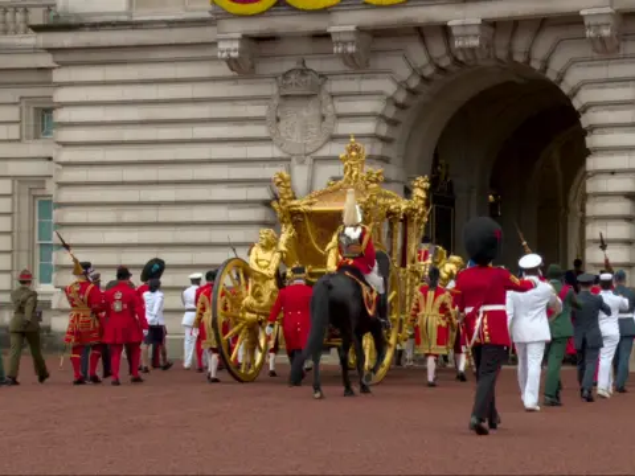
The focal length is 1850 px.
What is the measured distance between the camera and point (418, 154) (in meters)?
31.3

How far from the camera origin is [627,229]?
28377 mm

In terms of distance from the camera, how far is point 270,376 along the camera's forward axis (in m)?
25.0

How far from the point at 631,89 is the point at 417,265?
5328mm

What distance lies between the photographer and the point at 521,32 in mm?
29100

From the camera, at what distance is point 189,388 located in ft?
74.2

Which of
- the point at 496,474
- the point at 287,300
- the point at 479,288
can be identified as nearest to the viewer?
the point at 496,474

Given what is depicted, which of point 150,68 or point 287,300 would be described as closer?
point 287,300

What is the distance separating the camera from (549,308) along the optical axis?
1938 centimetres

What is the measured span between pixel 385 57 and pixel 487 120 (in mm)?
5837

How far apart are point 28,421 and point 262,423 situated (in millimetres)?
2355

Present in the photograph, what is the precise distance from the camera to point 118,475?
43.7 feet

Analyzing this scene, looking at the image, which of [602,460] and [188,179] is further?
[188,179]

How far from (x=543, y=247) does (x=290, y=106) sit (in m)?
12.9

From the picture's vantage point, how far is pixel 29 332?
23.7m

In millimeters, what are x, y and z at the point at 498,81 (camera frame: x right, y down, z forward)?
(3056, -2653, 31288)

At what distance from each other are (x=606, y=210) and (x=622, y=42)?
8.50 feet

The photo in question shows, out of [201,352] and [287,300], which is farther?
[201,352]

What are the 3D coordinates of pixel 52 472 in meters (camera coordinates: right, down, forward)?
(-1.94, 1.71, 13.51)

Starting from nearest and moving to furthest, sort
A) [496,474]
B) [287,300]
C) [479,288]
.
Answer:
1. [496,474]
2. [479,288]
3. [287,300]

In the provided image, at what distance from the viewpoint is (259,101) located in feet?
101

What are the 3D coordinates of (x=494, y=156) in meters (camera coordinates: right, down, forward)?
(3.44, -1.58, 35.99)

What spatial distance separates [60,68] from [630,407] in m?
15.2
